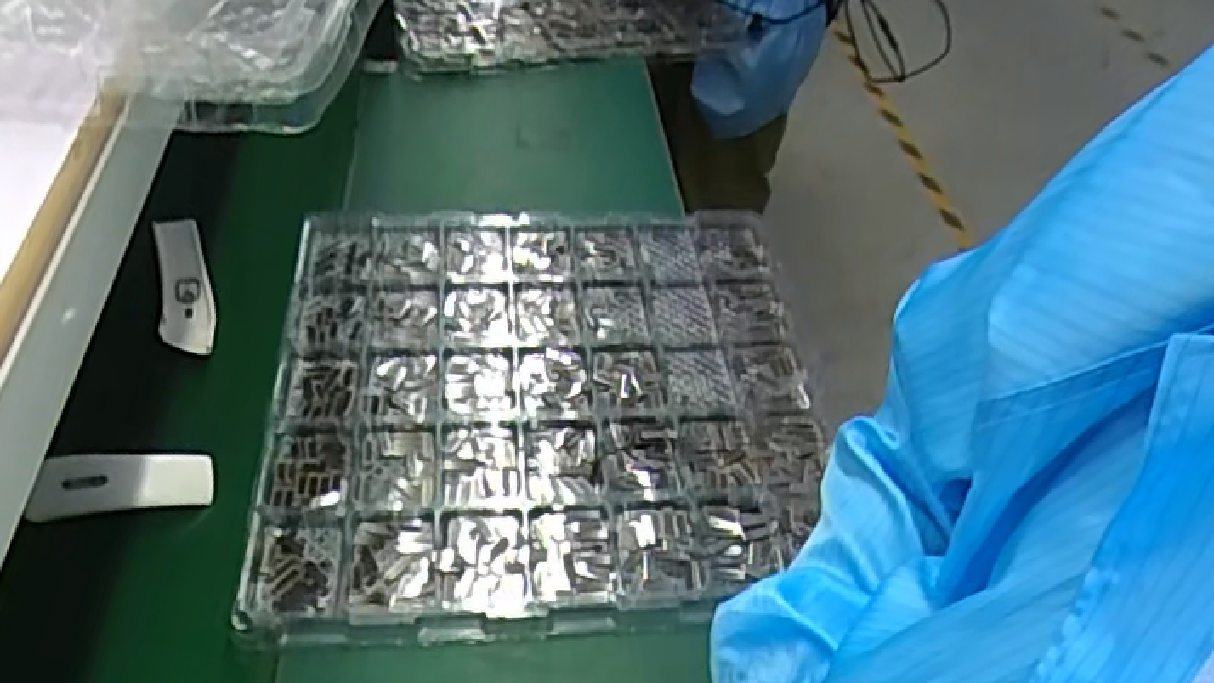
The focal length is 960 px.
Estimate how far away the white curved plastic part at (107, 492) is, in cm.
78.8
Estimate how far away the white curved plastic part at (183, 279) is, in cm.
97.0
